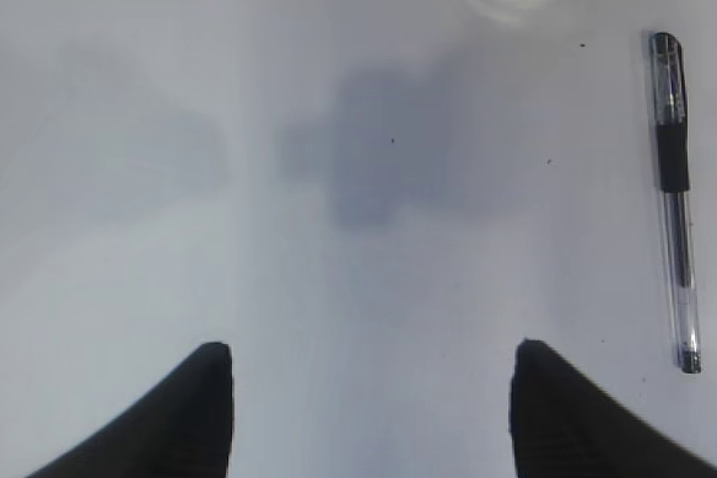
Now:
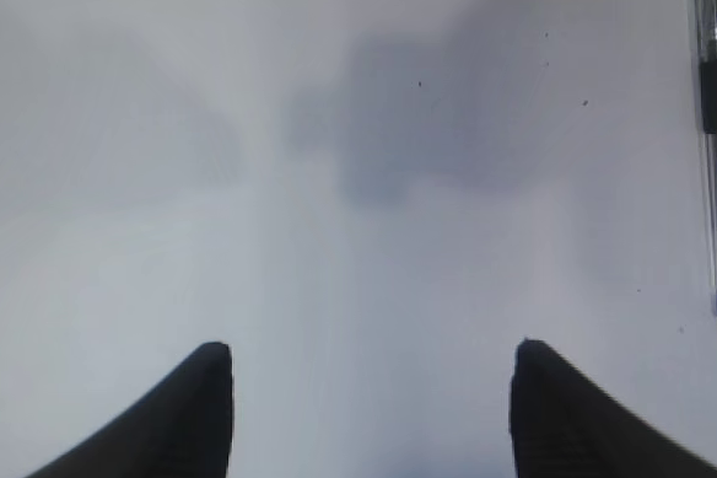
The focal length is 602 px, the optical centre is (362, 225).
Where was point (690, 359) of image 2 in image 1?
[653, 409]
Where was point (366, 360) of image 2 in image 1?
[338, 410]
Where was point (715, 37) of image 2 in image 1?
[670, 102]
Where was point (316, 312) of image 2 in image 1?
[288, 361]
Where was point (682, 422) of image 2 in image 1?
hidden
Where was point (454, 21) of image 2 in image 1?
[426, 82]
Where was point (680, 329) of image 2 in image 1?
[643, 380]
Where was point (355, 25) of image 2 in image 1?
[332, 84]
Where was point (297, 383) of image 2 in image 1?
[268, 434]
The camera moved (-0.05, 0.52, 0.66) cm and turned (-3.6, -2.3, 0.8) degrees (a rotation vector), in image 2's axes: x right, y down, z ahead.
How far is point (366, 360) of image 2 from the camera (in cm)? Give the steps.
Match in image 1: (338, 410)
Lens distortion: small
With the camera's turn undone = (338, 410) rotated by (3.6, 2.3, -0.8) degrees = (365, 369)
Disparity in y = 369 - 360 = 9 px, too small to triangulate
Estimated depth ≈ 24.9 cm
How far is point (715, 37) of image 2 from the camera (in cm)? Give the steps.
Match in image 1: (670, 102)
Lens distortion: small
With the camera's turn undone = (670, 102) rotated by (3.6, 2.3, -0.8) degrees = (704, 54)
Disparity in y = 54 - 37 = 17 px
Pixels from centre = 54 - 225 = -171 px
Depth = (focal length · move down - pixels from centre · move ahead) / disparity = (602 · 0.52 - (-171) · 0.66) / 17 = (313.04 - (-112.86)) / 17 = 425.9 / 17 = 25.1 cm
